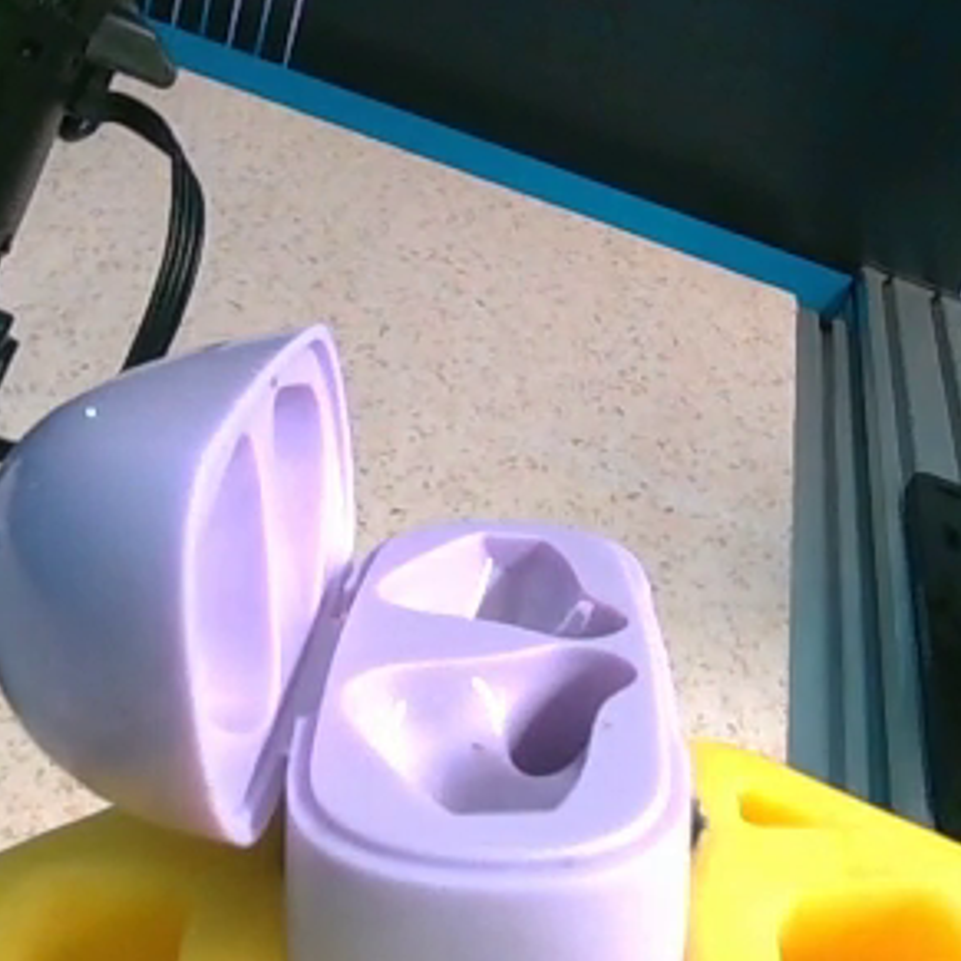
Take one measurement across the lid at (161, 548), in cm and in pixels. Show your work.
True span ~ 2.7 cm
Edges: (92, 786), (221, 346)
Span in the image = sqrt((221 - 92)**2 + (786 - 346)**2) = 459 px
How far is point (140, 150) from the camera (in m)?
0.63
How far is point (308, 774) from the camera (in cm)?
6.2
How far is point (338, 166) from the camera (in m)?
0.68
